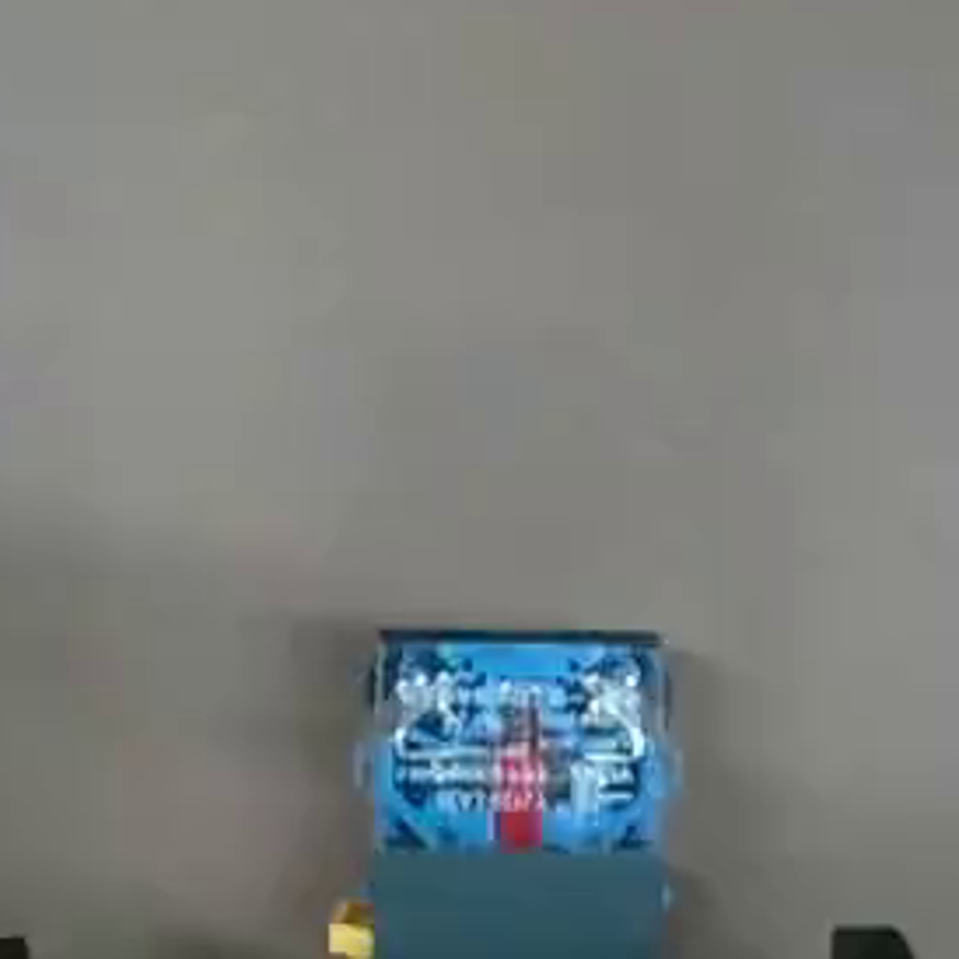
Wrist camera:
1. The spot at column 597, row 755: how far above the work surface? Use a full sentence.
Relative to the work surface, the height of the spot at column 597, row 755 is 2 centimetres.
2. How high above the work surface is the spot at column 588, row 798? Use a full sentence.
Relative to the work surface, the height of the spot at column 588, row 798 is 2 centimetres.
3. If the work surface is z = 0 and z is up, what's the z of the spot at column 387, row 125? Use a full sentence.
Measured up from the work surface, the spot at column 387, row 125 is at 0 centimetres.
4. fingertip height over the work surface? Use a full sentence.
To bring its tips level with the work surface, the hand must descend 2 centimetres.
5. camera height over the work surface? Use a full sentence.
The camera is 18 centimetres above the work surface.
